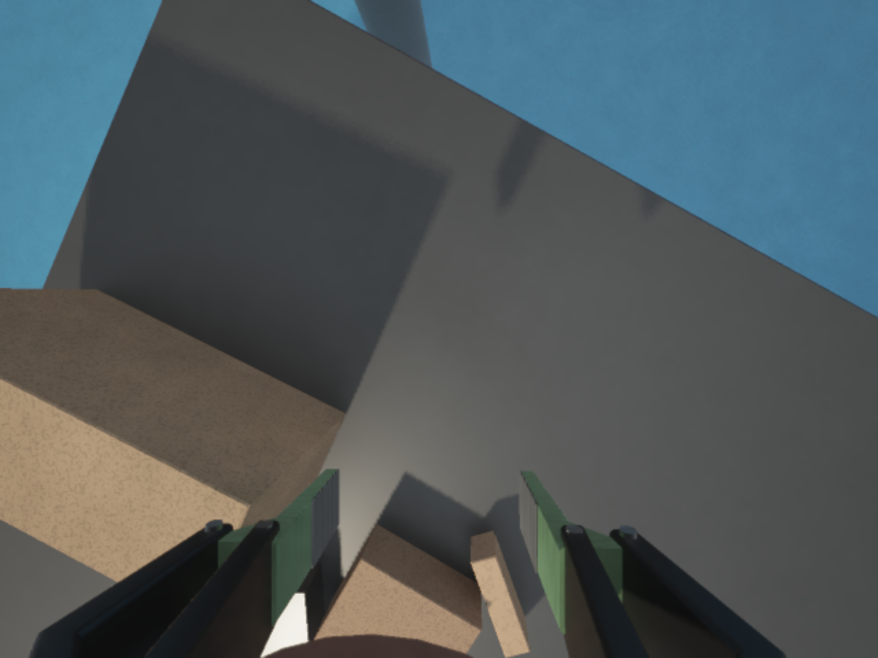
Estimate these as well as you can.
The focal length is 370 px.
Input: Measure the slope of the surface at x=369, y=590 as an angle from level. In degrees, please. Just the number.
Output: 0
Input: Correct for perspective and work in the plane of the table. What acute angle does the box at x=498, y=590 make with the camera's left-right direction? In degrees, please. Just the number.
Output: 70
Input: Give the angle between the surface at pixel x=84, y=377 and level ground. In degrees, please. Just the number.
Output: 90
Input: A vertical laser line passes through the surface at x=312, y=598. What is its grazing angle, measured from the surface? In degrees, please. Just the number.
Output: 1
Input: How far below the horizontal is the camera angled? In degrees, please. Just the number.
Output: 83
